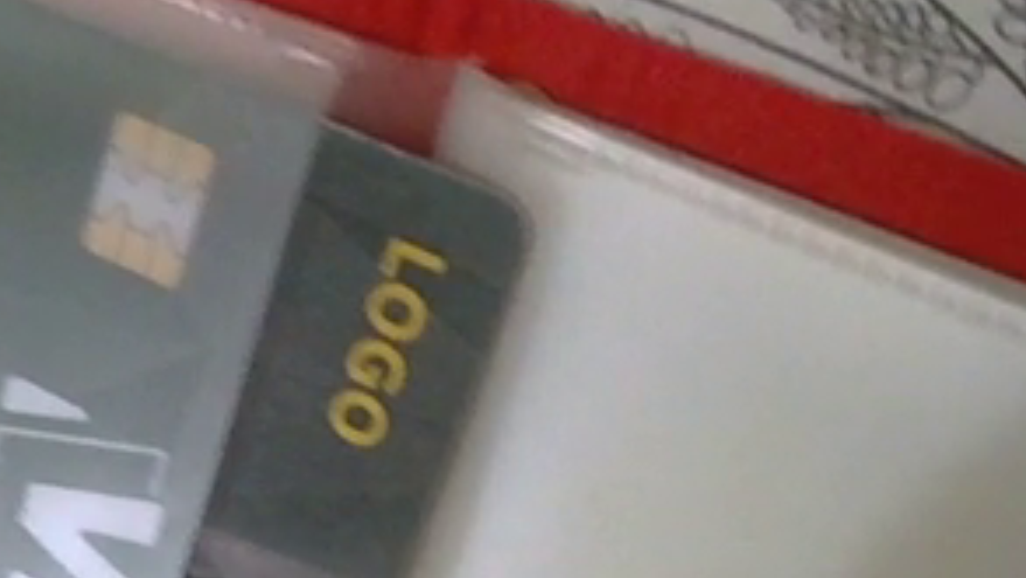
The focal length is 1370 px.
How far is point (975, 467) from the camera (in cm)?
8.7
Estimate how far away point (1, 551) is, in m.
0.121
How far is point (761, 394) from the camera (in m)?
0.091
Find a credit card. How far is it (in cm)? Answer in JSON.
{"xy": [400, 267], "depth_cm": 10.0}
